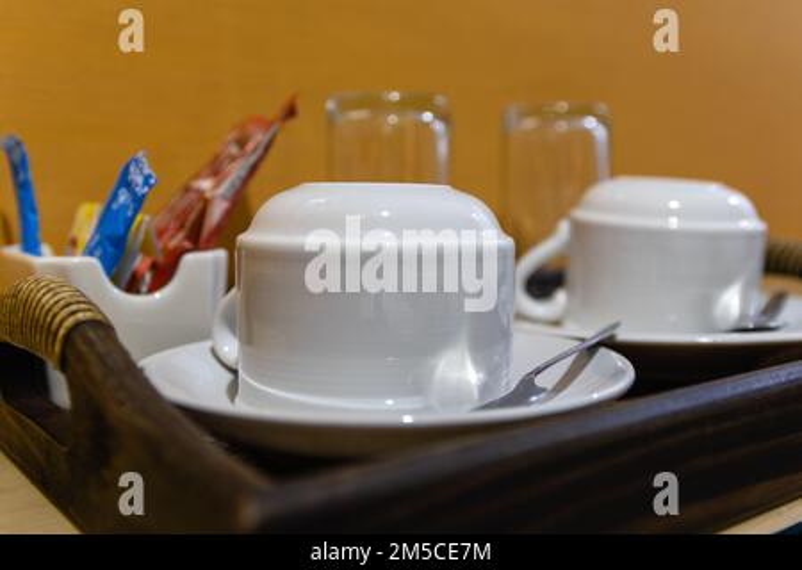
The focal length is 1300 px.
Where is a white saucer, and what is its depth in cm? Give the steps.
Pixel: (376, 428)
Endpoints: (170, 399), (630, 385)
Size in the image = √((630 − 170)² + (399 − 385)²) = 460 px
Physical size ≈ 13.3 cm
Distance = focal length × physical size / size in the image = 1300 × 13.3 / 460 = 37.6 cm
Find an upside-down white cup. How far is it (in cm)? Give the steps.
Pixel: (369, 298)
Endpoints: (220, 309), (512, 291)
Size in the image = √((512 − 220)² + (309 − 291)²) = 293 px
Physical size ≈ 9.0 cm
Distance = focal length × physical size / size in the image = 1300 × 9.0 / 293 = 39.9 cm
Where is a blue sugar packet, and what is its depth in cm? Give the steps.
Pixel: (120, 212)
Endpoints: (100, 264), (143, 152)
Size in the image = √((143 − 100)² + (264 − 152)²) = 120 px
Physical size ≈ 4.3 cm
Distance = focal length × physical size / size in the image = 1300 × 4.3 / 120 = 46.6 cm
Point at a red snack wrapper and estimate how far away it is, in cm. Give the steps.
Pixel: (209, 198)
Endpoints: (136, 291), (293, 97)
Size in the image = √((293 − 136)² + (291 − 97)²) = 250 px
Physical size ≈ 9.9 cm
Distance = focal length × physical size / size in the image = 1300 × 9.9 / 250 = 51.5 cm
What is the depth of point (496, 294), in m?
0.409
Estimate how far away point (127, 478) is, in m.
0.358
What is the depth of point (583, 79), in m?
0.721
